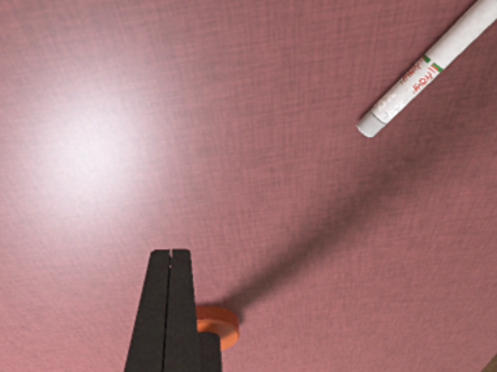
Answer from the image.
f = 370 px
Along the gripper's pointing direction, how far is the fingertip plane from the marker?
About 13.2 centimetres.
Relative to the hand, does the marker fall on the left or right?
Right.
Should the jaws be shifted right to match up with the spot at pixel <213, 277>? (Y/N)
Y.
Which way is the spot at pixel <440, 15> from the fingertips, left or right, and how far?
Right 16.1 centimetres.
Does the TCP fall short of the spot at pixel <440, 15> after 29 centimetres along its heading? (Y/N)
N.
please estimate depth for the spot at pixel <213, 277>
About 40.5 centimetres.
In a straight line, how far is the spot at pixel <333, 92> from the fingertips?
About 18.0 centimetres.
